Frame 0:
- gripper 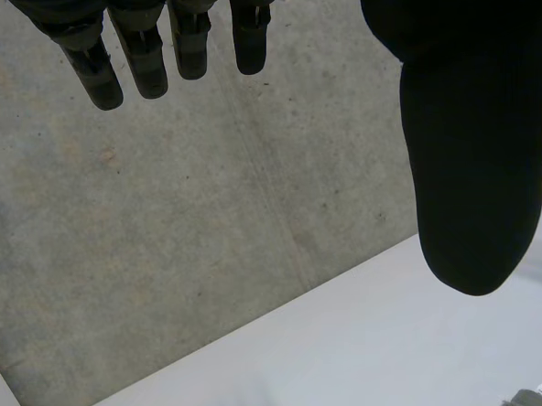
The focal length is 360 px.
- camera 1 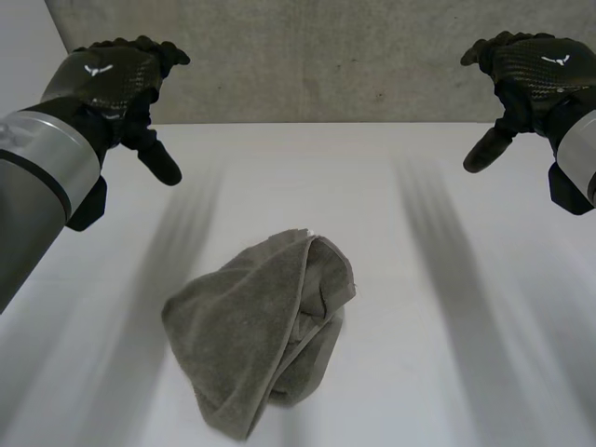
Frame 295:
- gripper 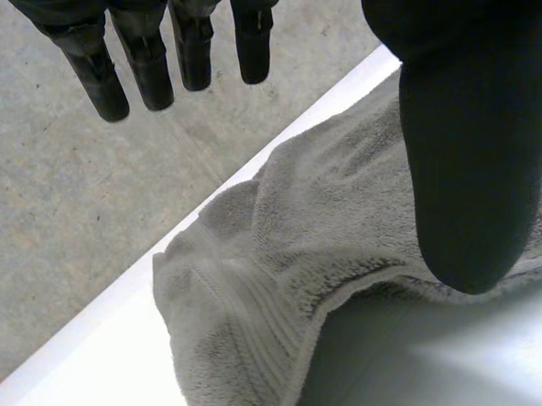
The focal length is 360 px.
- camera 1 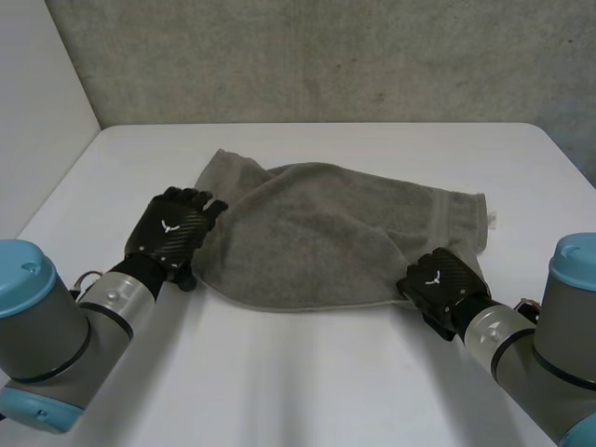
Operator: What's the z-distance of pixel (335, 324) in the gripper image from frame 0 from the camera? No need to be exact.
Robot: ~59cm
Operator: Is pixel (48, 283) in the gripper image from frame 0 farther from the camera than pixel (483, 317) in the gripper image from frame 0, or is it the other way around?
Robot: pixel (48, 283) in the gripper image from frame 0
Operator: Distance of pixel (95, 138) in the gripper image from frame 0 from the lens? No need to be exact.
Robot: ~63cm
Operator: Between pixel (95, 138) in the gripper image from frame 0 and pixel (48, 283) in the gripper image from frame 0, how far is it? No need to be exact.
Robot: ~27cm
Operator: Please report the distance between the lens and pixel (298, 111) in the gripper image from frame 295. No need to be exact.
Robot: ~79cm
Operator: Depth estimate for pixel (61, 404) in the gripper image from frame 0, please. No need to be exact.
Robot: ~64cm
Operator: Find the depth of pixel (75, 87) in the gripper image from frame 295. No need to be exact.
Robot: ~58cm
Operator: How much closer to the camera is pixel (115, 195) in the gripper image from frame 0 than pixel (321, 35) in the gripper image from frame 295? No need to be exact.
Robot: 17cm
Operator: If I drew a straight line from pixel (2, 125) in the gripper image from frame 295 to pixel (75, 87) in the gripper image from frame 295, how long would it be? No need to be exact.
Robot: ~12cm
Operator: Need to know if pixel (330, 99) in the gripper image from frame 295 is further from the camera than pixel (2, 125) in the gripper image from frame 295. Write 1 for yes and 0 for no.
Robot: 1
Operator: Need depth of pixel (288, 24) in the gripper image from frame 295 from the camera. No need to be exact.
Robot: ~77cm
